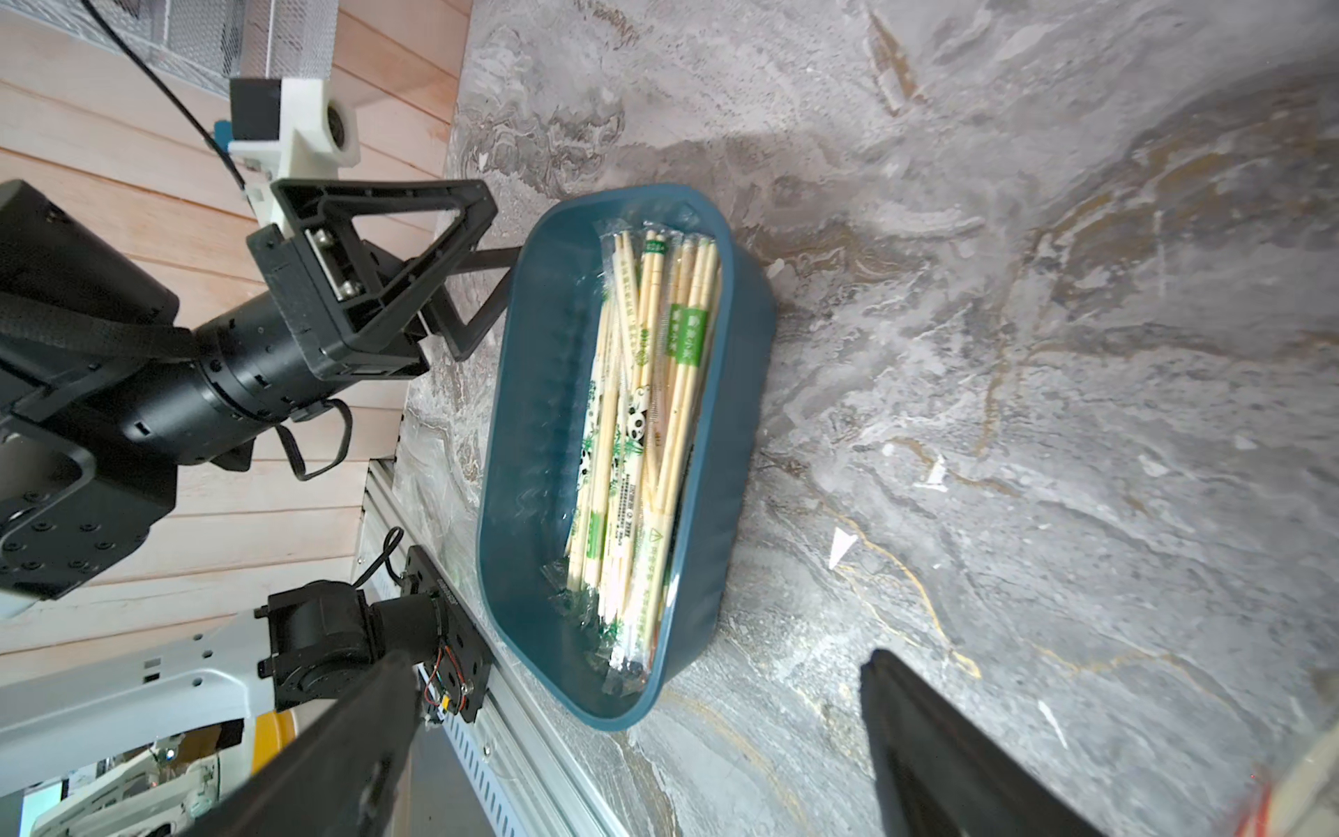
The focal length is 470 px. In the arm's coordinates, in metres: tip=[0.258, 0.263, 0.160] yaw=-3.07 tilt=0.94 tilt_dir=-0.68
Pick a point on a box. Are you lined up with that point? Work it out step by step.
Box: at (537, 406)
Going straight down, the gripper lands at: (893, 572)
Offset right in the picture ≈ -0.207 m
Offset up in the picture ≈ 0.080 m
Picture right, in the arm's axes = (cos(yaw), sin(yaw)) = (cos(-3.07), sin(-3.07)) = (-0.997, -0.072)
Picture up, in the arm's axes = (-sin(yaw), cos(yaw)) = (0.072, -0.997)
Move = offset right × picture right + offset up × picture up = -0.207 × (-0.997, -0.072) + 0.080 × (0.072, -0.997) = (0.212, -0.065) m
Goal = tip + move = (0.258, 0.263) + (0.212, -0.065) = (0.470, 0.198) m
Distance to move = √(0.212² + (-0.065)²) = 0.222 m
Lined up (within 0.02 m)? 0.222 ≥ 0.02, so no
